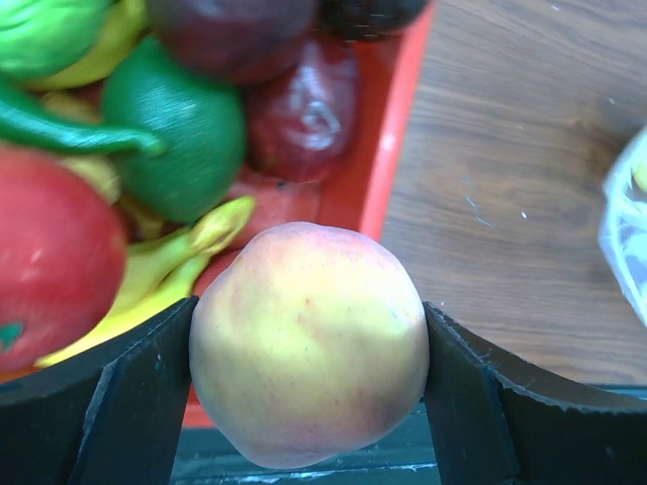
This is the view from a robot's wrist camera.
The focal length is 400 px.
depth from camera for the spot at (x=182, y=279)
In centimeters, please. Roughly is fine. 22 centimeters
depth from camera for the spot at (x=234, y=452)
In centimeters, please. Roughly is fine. 30 centimeters
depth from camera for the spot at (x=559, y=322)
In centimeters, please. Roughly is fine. 40 centimeters
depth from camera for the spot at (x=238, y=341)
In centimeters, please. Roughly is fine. 11 centimeters
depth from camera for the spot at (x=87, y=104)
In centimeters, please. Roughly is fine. 22 centimeters
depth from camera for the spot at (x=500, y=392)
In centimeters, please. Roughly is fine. 8 centimeters
